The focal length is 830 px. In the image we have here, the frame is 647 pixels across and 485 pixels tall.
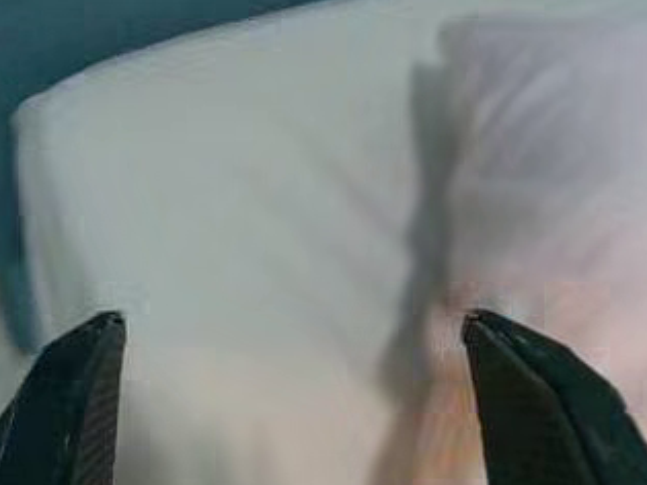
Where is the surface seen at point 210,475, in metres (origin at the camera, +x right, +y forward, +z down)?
(-0.052, 0.382, 0.108)

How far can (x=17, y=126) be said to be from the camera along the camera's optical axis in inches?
22.14

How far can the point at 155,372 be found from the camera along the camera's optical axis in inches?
16.33

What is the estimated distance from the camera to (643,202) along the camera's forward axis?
0.324 metres

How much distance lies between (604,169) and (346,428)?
166 mm

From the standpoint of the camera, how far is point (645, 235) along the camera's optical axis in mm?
311

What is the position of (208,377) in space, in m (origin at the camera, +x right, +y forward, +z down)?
(-0.058, 0.416, 0.068)

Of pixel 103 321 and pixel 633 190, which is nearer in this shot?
pixel 103 321

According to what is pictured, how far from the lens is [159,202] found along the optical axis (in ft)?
1.612

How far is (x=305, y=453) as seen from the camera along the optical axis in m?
0.394

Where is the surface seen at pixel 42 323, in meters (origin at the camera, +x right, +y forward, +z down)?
(-0.176, 0.505, 0.051)

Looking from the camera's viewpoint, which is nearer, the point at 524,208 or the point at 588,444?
the point at 588,444

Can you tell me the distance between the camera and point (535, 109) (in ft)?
1.294

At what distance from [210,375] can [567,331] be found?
0.622ft

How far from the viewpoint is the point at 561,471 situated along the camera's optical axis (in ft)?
0.283

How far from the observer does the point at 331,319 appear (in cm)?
44.7

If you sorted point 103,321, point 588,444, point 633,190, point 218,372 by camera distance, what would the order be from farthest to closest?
point 218,372
point 633,190
point 103,321
point 588,444

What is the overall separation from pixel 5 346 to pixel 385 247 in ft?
1.813

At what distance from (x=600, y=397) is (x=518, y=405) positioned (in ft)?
0.034

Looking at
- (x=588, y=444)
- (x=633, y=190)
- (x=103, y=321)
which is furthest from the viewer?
(x=633, y=190)

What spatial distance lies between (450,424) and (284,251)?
0.189 metres

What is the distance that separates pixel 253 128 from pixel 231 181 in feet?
0.168
